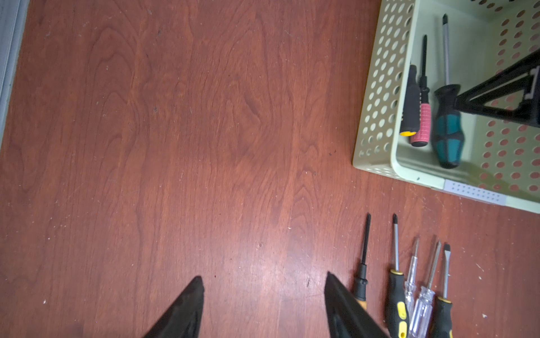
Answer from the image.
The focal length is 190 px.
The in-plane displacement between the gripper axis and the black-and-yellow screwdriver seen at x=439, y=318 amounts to 25.3 cm right and 20.8 cm down.
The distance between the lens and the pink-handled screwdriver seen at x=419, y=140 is 26.9 cm.
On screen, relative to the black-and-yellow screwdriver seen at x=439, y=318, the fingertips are higher.
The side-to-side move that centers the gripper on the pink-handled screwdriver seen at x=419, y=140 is 22.2 cm right.
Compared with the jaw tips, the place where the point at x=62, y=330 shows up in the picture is lower.
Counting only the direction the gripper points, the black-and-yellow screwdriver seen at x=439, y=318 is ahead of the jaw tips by 9.2 cm.
